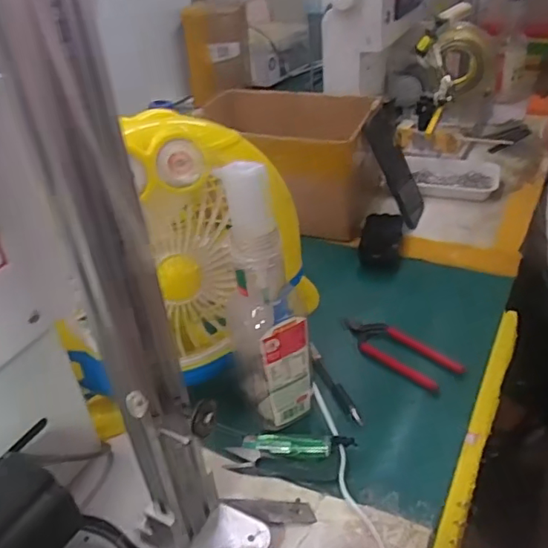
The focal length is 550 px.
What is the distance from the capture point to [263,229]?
1.376 ft

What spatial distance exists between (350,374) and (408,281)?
0.200 meters

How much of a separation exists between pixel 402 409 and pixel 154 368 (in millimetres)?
269

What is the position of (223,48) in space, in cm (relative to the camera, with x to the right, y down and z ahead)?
(-11.5, -51.1, 124.3)

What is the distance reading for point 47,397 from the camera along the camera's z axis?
1.370 feet

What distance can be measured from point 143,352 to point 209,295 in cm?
17.4

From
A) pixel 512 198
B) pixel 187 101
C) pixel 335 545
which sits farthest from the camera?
pixel 187 101

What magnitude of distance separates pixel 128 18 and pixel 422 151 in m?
0.716

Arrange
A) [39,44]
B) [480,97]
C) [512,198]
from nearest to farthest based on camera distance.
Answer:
[39,44], [512,198], [480,97]

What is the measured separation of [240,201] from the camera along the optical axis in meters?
0.407

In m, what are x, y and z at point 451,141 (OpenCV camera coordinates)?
(0.298, -0.222, 0.918)

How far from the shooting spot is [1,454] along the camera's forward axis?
0.392 metres

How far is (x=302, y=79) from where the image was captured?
141.8 centimetres

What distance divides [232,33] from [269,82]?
0.614 feet

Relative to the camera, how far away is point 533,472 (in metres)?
1.068

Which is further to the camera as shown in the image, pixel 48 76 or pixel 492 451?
pixel 492 451

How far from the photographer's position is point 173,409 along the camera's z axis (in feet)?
1.122

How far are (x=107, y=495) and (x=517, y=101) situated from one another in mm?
1082

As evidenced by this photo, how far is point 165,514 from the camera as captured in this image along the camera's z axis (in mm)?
377

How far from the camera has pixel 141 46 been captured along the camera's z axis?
4.074 ft

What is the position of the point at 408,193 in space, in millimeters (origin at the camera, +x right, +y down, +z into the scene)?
(196, -118, 801)

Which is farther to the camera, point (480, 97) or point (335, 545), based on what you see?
point (480, 97)

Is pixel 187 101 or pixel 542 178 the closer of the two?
pixel 542 178
